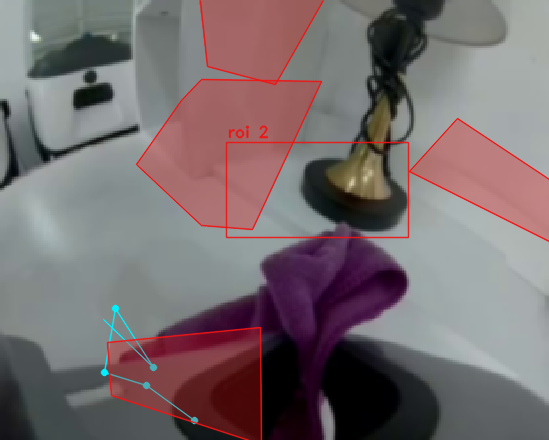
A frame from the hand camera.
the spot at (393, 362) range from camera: 5.6 cm
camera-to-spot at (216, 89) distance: 21.8 cm
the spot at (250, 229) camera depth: 20.1 cm
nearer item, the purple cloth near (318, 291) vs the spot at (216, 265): The purple cloth near (318, 291)
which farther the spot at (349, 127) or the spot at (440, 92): The spot at (349, 127)
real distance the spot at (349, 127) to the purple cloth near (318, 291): 30.2 cm
